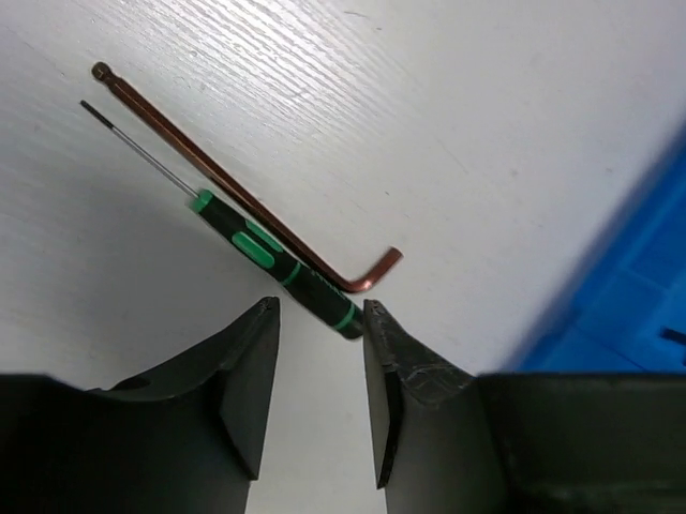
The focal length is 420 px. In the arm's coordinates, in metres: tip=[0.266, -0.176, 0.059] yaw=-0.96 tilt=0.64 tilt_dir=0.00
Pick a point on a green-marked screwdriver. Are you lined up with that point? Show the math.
Green-marked screwdriver: at (311, 289)
Spot straight below the gripper: (288, 270)
Gap right in the image ≈ 0.010 m
Gap up in the image ≈ -0.010 m
Image right, in the arm's axes = (cos(yaw), sin(yaw)) = (cos(-0.96), sin(-0.96)) = (0.574, -0.819)
Image up, in the arm's axes = (-sin(yaw), cos(yaw)) = (0.819, 0.574)
Move = gap right × image right + gap up × image up = 0.010 × (0.574, -0.819) + (-0.010) × (0.819, 0.574) = (-0.002, -0.014) m
New position = tip + move = (0.266, -0.176) + (-0.002, -0.014) = (0.264, -0.190) m
Length of the move = √((-0.002)² + (-0.014)²) = 0.014 m
Lined up (within 0.02 m)? 0.014 < 0.02, so yes
